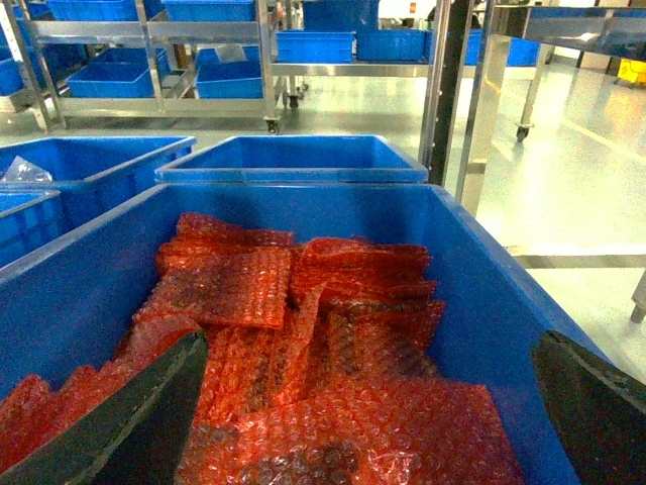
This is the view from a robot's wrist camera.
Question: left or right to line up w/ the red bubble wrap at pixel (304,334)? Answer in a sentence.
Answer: I'd say left.

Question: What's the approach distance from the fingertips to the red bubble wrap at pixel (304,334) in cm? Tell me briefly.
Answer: 18 cm or so.

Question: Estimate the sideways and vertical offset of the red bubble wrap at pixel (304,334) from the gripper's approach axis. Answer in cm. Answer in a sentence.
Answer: It's 3 cm to the left and 16 cm down.

